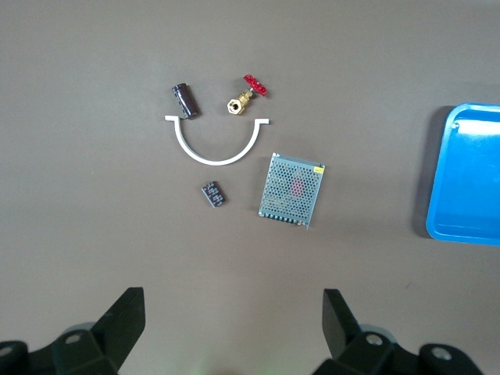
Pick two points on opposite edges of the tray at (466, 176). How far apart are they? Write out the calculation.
Actual size ~ 26.3 cm
Opposite edges: (462, 105), (462, 241)
Size in pixels = 241 - 105 = 136 px
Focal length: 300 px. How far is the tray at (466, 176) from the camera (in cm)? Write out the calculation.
Distance from the camera = focal length * actual size / size in pixels = 300 * 26.3 / 136 = 58.0 cm
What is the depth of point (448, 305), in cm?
64.8
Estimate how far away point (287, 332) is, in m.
0.670
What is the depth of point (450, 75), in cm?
56.7
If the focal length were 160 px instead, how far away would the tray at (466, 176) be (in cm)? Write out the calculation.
Distance from the camera = focal length * actual size / size in pixels = 160 * 26.3 / 136 = 30.9 cm
